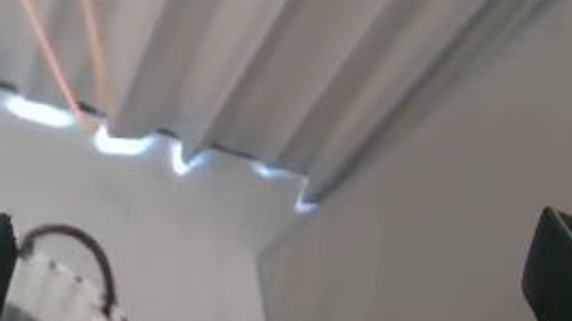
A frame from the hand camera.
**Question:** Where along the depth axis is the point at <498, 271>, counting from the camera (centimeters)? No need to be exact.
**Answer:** 114

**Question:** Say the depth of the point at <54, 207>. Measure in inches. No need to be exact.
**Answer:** 58

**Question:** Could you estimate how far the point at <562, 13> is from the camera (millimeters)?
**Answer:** 1221

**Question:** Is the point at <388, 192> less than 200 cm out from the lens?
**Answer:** yes

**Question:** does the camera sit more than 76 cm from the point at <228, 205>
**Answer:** yes

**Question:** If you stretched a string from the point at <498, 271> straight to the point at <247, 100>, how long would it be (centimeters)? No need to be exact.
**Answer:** 81

